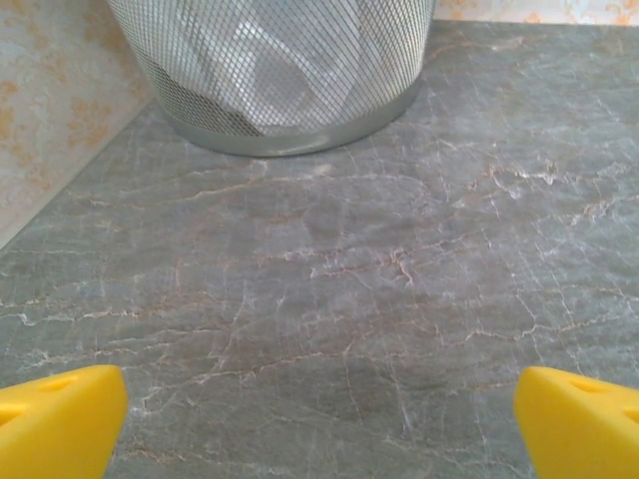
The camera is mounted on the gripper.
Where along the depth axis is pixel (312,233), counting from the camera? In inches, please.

8.6

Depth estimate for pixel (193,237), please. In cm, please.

22.3

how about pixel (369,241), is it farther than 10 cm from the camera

Yes

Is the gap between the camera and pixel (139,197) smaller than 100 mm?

No

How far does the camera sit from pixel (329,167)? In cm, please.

25.1

